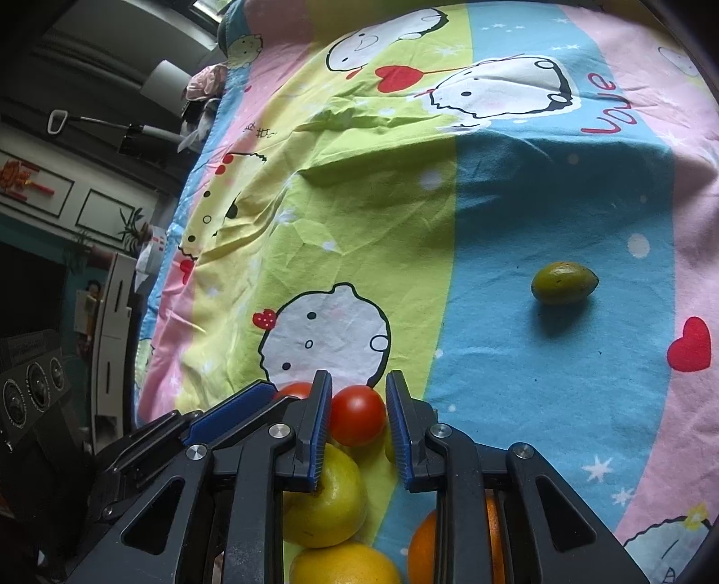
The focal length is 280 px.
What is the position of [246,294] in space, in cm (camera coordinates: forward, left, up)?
(18.8, 7.9, 0.9)

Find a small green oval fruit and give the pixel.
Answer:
(564, 283)

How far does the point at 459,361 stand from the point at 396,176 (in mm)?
96

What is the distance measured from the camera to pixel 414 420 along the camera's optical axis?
0.274ft

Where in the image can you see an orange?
[423, 548]

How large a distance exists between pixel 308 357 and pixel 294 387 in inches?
0.89

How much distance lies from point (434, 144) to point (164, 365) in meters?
0.33

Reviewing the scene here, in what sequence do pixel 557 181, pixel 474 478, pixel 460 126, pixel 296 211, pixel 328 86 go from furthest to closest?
1. pixel 328 86
2. pixel 296 211
3. pixel 460 126
4. pixel 557 181
5. pixel 474 478

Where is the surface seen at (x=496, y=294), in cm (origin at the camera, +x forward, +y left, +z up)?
(11.3, -6.2, 0.6)

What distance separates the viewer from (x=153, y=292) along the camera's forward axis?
0.31m

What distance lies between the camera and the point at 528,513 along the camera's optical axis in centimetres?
4.1

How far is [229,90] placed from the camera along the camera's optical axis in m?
0.33

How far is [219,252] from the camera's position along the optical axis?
8.89 inches

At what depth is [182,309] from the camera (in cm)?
24.2

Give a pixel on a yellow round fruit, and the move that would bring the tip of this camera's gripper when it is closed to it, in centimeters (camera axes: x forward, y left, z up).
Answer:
(328, 499), offset (-4.2, 1.2, -3.7)

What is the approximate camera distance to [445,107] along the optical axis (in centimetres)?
12.7

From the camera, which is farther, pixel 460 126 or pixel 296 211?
pixel 296 211

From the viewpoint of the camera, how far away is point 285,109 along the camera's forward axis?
0.26m

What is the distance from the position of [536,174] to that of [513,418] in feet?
0.35
